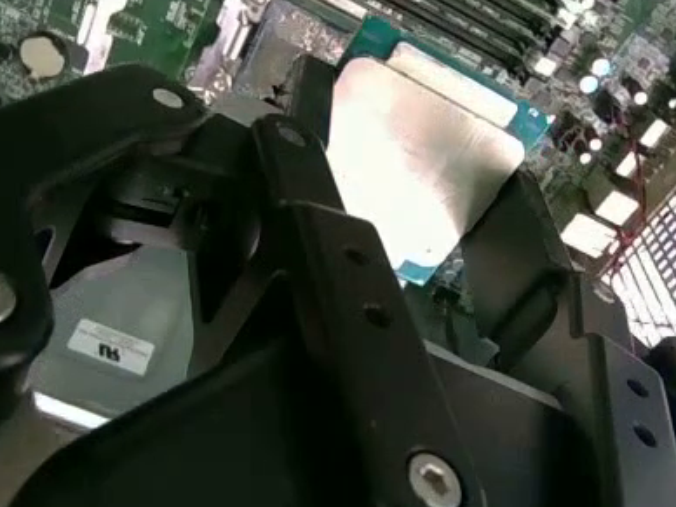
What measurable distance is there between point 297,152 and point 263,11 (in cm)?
20.8

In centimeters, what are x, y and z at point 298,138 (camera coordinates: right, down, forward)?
(-0.7, -2.0, 11.6)

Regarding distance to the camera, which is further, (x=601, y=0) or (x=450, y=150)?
(x=601, y=0)

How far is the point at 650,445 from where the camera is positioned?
8.8 centimetres

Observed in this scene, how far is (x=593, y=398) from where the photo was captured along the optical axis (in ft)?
0.30

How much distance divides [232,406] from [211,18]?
0.26 metres

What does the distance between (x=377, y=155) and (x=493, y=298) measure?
39 millimetres

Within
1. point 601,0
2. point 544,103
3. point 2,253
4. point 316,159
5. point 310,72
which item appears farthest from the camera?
point 544,103

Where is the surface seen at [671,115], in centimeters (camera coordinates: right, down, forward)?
(15.3, -6.3, 30.6)

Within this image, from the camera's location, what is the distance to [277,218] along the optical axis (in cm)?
9.5

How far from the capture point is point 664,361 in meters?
0.11

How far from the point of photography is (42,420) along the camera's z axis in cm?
7.1

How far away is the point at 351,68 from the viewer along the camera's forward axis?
0.14 metres

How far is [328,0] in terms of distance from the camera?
29.2 cm

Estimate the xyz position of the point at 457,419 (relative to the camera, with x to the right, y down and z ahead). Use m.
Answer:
(0.014, 0.020, 0.084)

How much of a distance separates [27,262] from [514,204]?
10.3 centimetres

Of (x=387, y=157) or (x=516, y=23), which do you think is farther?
(x=516, y=23)

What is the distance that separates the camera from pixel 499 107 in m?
0.14

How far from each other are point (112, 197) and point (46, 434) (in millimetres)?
44

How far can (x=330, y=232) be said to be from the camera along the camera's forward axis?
0.09 m

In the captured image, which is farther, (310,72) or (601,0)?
(601,0)

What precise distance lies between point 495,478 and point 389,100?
0.09 metres

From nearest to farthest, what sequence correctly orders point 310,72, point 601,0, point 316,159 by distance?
point 316,159 → point 310,72 → point 601,0
